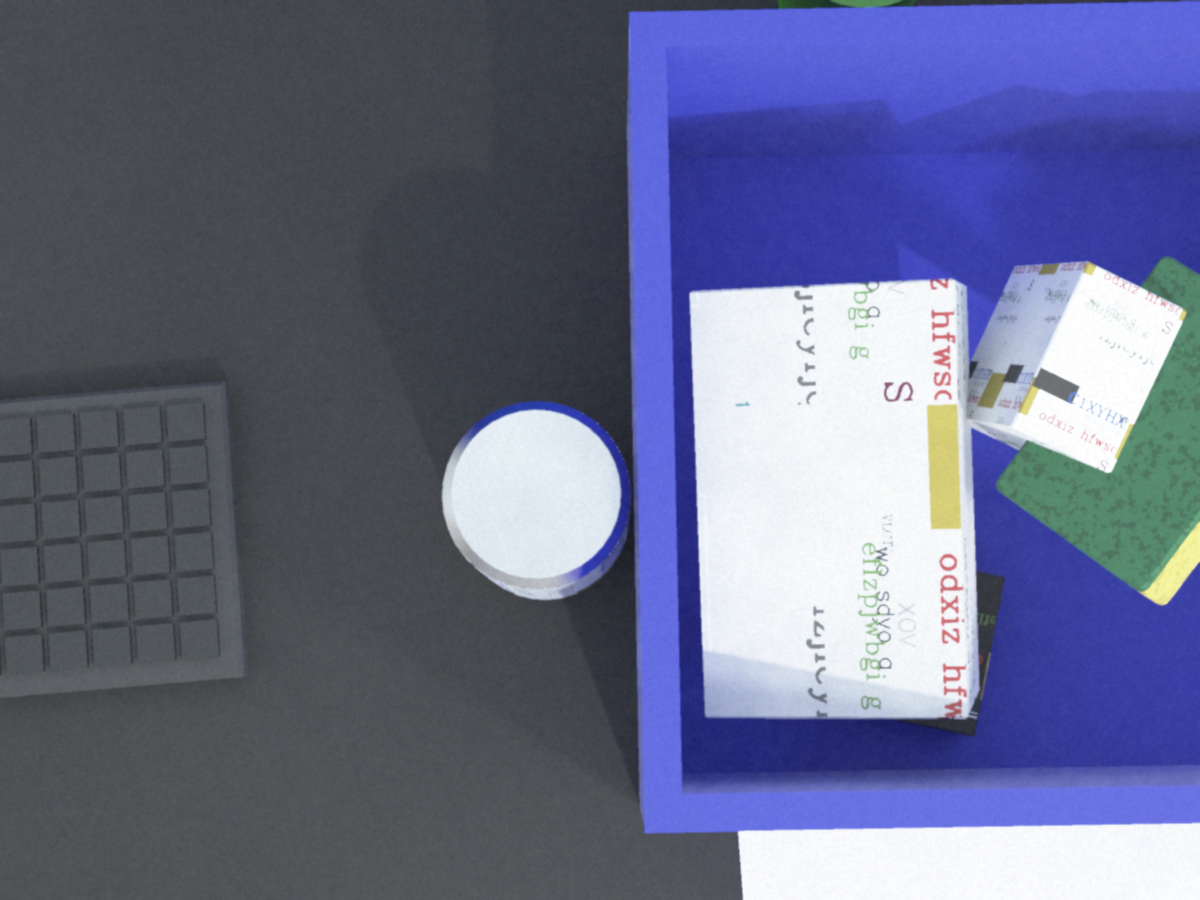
Q1. Which is at a greater distance from the camera, pixel (87, 65) or the box located at (835, 501)?
A1. It would be pixel (87, 65).

Q2. Which is at a greater distance from the camera, pixel (906, 575) or pixel (114, 682)?
A2. It would be pixel (114, 682).

Q3. Which is at a greater distance from the camera, pixel (229, 637) or the sponge located at (1146, 475)?
A3. It would be pixel (229, 637).

Q4. Which is at a greater distance from the camera, pixel (22, 508) or pixel (793, 444)?
A4. It would be pixel (22, 508).

